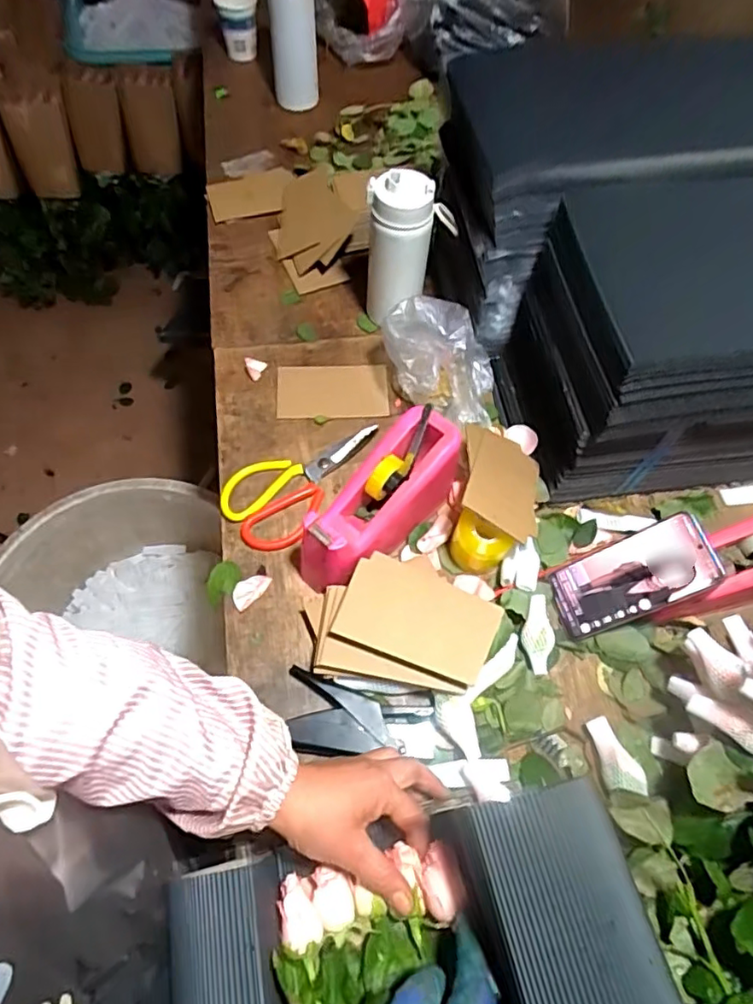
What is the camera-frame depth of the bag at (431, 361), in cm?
68.3
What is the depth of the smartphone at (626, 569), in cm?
56.6
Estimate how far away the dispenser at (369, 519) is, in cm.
59.7
